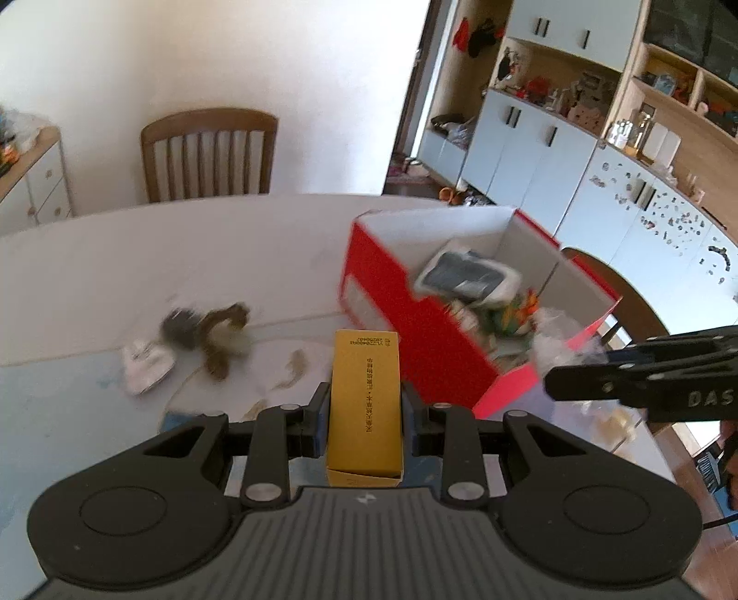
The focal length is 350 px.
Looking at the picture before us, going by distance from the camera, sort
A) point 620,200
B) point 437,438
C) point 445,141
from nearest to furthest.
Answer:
point 437,438, point 620,200, point 445,141

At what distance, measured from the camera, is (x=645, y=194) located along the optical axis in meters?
1.31

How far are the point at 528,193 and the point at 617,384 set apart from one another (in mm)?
2307

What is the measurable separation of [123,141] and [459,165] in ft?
7.97

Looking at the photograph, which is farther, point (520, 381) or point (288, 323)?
point (288, 323)

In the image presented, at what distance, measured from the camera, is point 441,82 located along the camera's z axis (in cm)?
254.9

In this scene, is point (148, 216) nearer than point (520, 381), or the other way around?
point (520, 381)

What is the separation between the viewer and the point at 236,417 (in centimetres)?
27.4

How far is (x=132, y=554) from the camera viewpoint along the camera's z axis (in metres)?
0.04

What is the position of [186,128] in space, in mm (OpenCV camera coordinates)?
(-558, -557, 864)

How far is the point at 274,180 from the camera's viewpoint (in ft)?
4.04

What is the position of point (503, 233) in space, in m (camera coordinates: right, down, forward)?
(0.213, -0.114, 0.494)

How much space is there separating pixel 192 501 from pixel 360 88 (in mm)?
1344

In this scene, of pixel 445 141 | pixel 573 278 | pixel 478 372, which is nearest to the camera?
pixel 478 372

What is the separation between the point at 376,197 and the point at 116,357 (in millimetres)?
519

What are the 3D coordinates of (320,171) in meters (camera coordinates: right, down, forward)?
(-0.178, -0.539, 1.287)

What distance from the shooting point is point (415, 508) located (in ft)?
0.18

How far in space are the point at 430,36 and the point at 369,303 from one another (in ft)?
10.25

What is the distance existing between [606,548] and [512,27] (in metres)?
2.81

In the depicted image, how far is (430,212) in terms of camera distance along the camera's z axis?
39.0cm

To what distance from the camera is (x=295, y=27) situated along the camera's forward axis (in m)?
0.84

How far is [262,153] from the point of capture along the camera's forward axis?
104.0 cm

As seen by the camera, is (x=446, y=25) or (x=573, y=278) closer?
(x=573, y=278)
